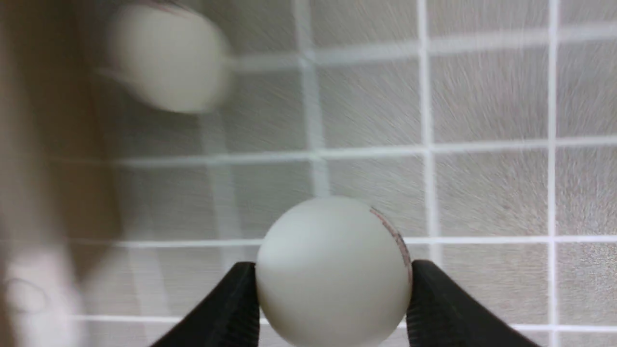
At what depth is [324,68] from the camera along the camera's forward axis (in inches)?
7.16

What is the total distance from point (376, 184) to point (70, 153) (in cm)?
14.6

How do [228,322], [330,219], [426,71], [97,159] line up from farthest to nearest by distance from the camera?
[97,159] → [426,71] → [330,219] → [228,322]

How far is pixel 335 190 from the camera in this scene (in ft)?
0.638

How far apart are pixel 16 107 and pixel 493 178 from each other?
0.723ft

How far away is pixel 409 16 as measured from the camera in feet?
0.560

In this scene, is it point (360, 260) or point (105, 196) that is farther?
point (105, 196)

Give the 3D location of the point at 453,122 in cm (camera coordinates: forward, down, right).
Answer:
(17.9, -2.4, 5.6)

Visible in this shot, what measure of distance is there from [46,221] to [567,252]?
0.798ft

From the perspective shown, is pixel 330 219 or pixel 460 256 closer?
pixel 330 219

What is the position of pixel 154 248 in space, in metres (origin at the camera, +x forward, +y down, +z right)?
(0.218, 0.033, -0.081)

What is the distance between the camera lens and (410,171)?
0.187m

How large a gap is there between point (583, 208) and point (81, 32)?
0.227 metres

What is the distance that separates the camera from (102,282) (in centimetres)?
22.7

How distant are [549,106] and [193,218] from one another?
162 mm

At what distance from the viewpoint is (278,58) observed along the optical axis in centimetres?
18.4

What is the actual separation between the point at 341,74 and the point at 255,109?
40 mm

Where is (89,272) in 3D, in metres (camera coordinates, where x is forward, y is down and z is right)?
(0.227, 0.047, -0.118)

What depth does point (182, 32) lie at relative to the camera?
18.8cm

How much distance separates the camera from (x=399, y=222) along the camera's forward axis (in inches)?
7.59

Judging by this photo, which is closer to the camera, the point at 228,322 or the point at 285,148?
the point at 228,322

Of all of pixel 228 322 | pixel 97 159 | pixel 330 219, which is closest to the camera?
pixel 228 322

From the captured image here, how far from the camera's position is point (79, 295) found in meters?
0.232
